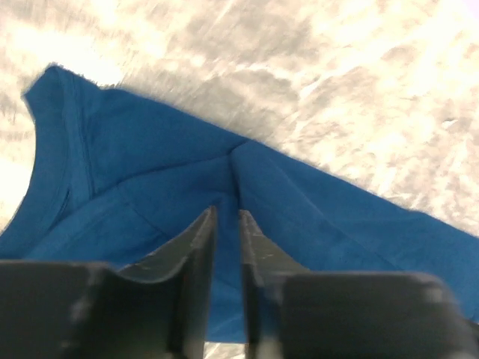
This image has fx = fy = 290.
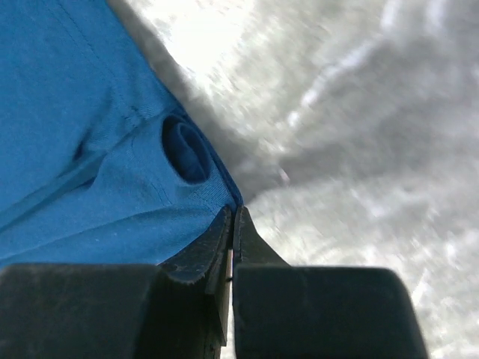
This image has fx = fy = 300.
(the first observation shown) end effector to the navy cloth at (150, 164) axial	0.070 m
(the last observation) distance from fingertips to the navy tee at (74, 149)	0.095 m
